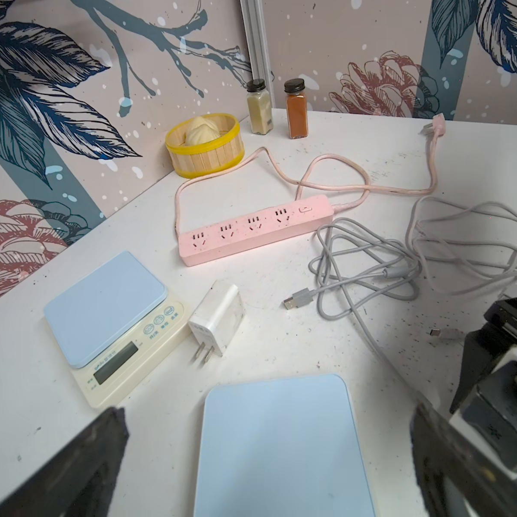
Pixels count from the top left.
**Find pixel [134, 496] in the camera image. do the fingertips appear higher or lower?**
higher

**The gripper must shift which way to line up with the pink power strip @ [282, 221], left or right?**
right

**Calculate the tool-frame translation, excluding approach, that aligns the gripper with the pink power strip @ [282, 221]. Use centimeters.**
right by 3.0 cm, down by 6.5 cm

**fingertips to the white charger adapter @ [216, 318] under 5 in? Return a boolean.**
false

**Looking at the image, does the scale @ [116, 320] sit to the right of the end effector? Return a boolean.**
false

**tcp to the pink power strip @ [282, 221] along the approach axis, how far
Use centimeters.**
~33.3 cm

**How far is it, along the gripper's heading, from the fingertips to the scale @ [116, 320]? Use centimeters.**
~21.0 cm

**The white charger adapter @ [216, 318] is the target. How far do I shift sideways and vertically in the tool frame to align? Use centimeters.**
left by 4.6 cm, down by 10.1 cm

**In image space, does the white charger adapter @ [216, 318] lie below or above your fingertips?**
above

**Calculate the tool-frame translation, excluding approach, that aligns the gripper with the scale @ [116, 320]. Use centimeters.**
left by 17.2 cm, down by 13.4 cm

